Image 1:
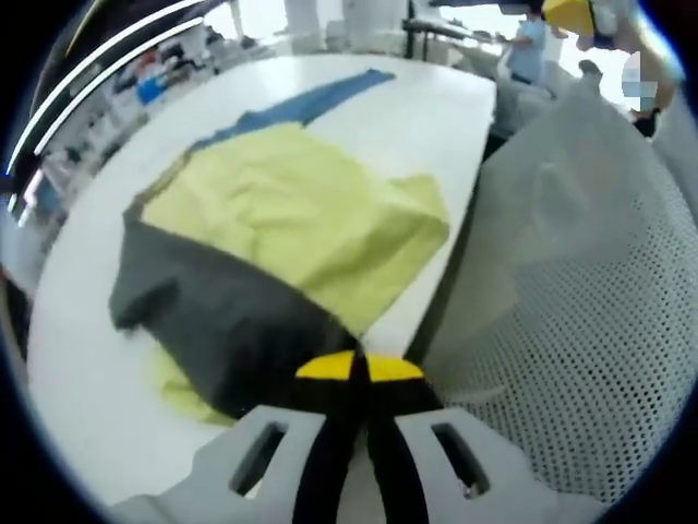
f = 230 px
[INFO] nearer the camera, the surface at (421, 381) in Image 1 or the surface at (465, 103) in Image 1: The surface at (421, 381) in Image 1.
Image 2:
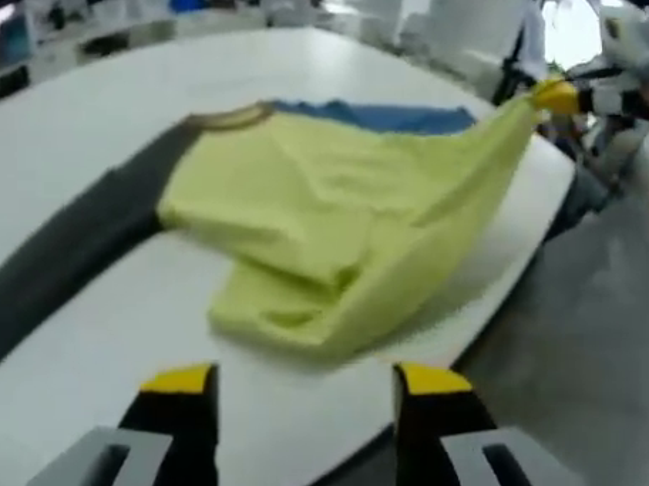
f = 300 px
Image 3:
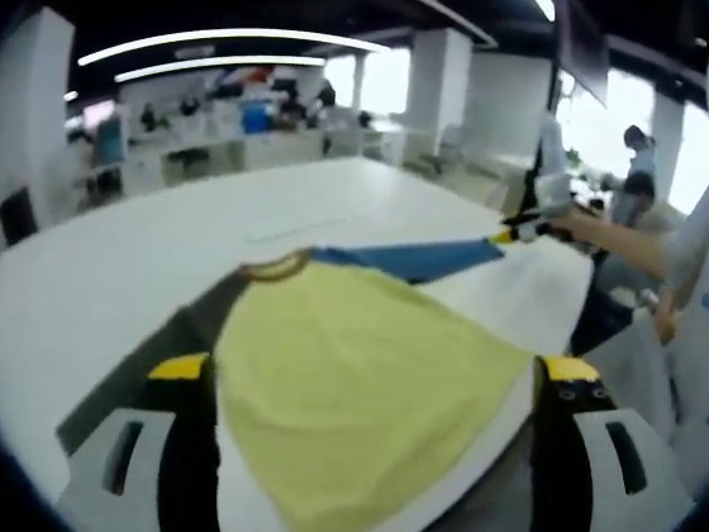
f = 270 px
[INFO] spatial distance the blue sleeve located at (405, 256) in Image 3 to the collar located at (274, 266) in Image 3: 26.2 cm.
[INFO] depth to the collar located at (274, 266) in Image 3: 48.6 cm.
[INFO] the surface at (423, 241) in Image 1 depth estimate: 17.4 cm.
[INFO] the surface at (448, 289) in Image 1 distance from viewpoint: 19.3 cm.
